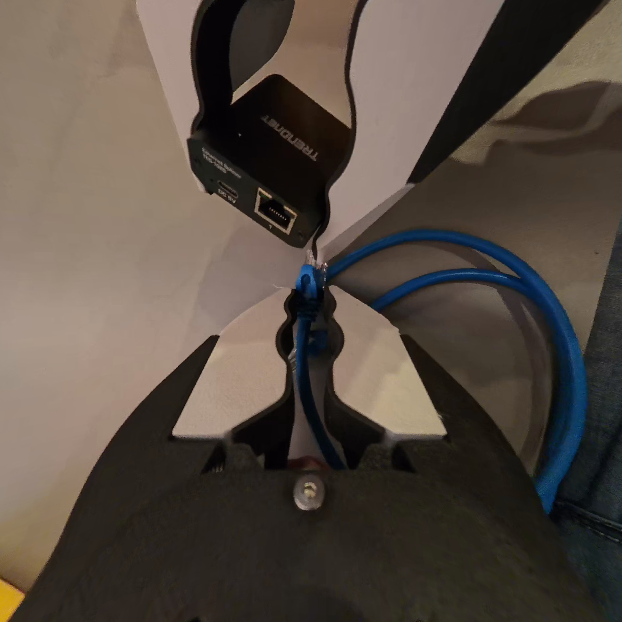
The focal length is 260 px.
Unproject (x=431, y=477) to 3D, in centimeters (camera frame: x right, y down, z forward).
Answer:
(2.5, 3.5, 5.5)

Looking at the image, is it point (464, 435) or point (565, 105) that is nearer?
point (464, 435)

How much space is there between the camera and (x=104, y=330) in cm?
16.4

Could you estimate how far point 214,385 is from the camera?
7.5 cm

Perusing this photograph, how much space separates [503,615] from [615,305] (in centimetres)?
21.7

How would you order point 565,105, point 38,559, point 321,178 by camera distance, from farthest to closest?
point 38,559
point 565,105
point 321,178

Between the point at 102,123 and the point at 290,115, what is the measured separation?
15.9 cm

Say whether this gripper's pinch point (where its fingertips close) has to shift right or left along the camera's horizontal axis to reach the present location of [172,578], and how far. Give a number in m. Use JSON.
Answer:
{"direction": "left", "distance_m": 0.021}

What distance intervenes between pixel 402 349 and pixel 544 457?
110 millimetres

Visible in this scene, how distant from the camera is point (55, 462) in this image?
0.162m

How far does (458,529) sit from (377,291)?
112mm

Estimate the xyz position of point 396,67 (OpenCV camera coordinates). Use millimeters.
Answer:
(19, -53, 57)

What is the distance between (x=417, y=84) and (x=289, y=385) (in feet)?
0.260

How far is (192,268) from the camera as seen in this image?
160mm

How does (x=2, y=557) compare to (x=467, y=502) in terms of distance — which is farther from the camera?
(x=2, y=557)

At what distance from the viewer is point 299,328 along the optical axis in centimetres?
13.6

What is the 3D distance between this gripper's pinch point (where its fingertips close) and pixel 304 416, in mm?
69

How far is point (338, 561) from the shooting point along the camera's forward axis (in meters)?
0.041

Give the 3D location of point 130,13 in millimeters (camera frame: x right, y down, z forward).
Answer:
(-122, -202, 177)

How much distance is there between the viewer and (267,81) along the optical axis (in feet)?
0.334

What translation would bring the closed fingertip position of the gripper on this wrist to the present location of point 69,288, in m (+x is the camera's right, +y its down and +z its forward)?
(-0.156, -0.004, 0.026)

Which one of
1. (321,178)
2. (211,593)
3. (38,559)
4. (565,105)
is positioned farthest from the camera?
(38,559)

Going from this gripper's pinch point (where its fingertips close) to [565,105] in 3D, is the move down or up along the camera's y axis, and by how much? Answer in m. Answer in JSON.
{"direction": "up", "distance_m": 0.099}

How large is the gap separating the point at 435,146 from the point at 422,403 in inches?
2.59

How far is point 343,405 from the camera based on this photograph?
0.069 meters

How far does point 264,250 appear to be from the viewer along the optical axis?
0.507ft

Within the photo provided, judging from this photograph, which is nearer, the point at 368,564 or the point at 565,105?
the point at 368,564
